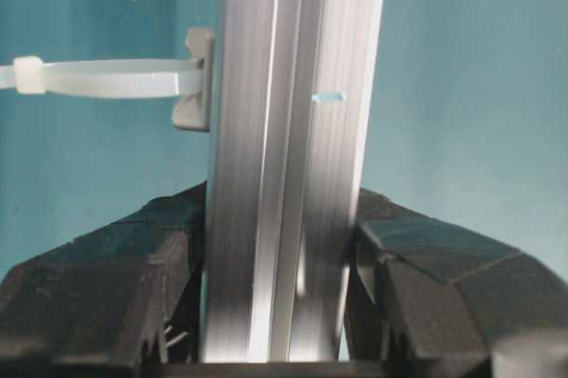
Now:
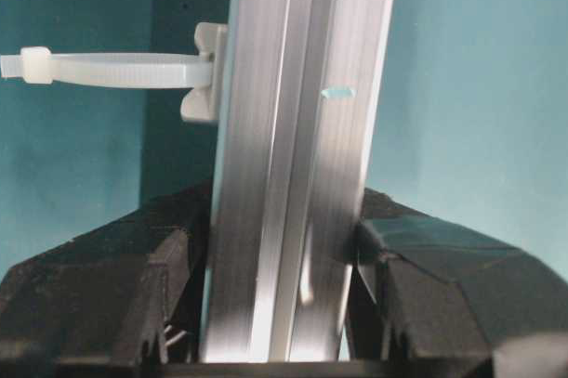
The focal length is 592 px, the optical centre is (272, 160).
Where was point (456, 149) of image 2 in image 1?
[389, 119]
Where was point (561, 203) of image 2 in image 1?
[450, 146]
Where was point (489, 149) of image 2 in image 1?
[406, 119]
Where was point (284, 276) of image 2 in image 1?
moved
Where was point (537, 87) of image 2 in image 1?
[429, 84]
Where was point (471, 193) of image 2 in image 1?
[399, 143]
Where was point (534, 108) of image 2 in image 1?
[429, 95]
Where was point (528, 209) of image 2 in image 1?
[432, 150]
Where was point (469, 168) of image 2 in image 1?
[397, 129]
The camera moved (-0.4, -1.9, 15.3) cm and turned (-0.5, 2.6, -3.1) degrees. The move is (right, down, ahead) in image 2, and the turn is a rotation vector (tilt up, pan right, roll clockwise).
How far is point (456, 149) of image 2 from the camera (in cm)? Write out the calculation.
Match in image 1: (389, 119)
Lens distortion: small
Without the rotation = (389, 119) rotated by (0.5, -2.6, 3.1) degrees = (364, 120)
Disparity in x = 364 - 456 = -92 px
Pixels from centre = 364 - 272 = 92 px
Depth = (focal length × move right - pixels from centre × move ahead) / disparity = (592 × (-0.4) - 92 × 15.3) / (-92) = (-236.8 - 1407.6) / (-92) = -1644.4 / (-92) = 17.9 cm
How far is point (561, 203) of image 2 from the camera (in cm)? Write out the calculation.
Match in image 1: (450, 146)
Lens distortion: small
Without the rotation = (450, 146) rotated by (0.5, -2.6, 3.1) degrees = (422, 150)
Disparity in x = 422 - 561 = -139 px
Pixels from centre = 422 - 272 = 150 px
Depth = (focal length × move right - pixels from centre × move ahead) / disparity = (592 × (-0.4) - 150 × 15.3) / (-139) = (-236.8 - 2295) / (-139) = -2531.8 / (-139) = 18.2 cm
